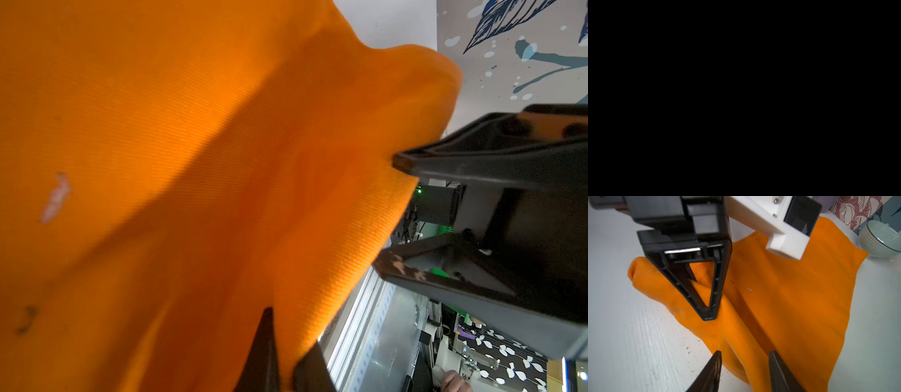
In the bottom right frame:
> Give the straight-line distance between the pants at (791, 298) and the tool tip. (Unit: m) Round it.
Distance is 0.16 m.
